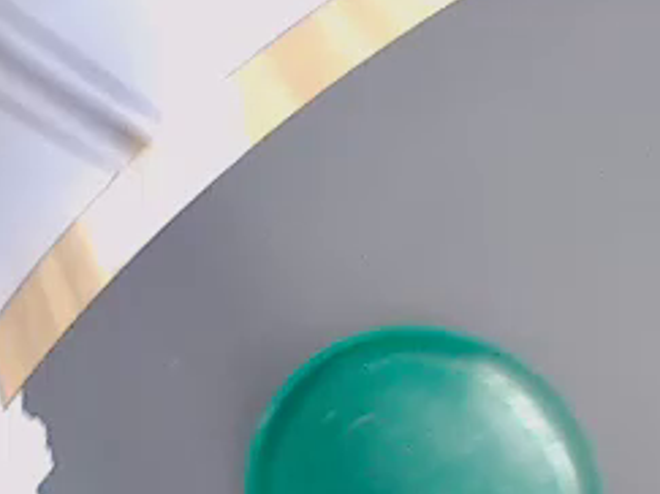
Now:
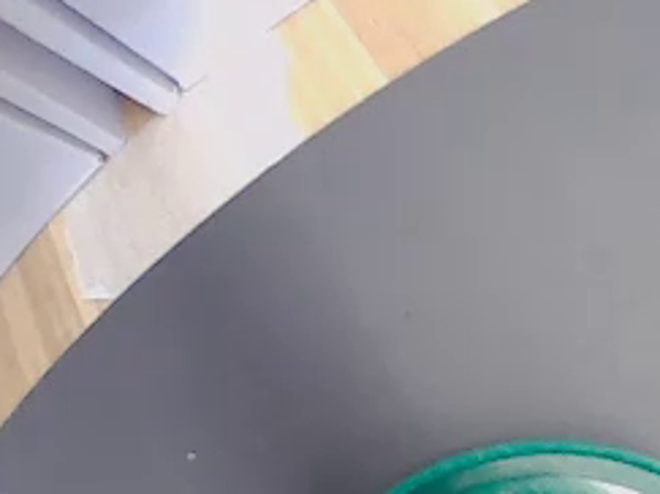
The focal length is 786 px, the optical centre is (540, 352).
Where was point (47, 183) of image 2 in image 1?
[72, 191]
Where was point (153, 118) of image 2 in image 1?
[144, 145]
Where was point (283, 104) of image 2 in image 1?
[235, 127]
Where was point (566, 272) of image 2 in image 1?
[412, 217]
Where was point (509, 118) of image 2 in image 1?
[376, 122]
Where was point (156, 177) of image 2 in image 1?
[152, 182]
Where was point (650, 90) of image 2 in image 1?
[471, 92]
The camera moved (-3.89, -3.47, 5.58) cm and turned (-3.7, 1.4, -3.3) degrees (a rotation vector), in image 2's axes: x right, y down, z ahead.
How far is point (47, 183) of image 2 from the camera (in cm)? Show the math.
Same point in image 1: (72, 191)
Lens distortion: too large to triangulate
Estimated depth ≈ 12.1 cm
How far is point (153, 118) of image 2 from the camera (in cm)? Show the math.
Same point in image 1: (144, 145)
Lens distortion: too large to triangulate
Estimated depth ≈ 13.4 cm
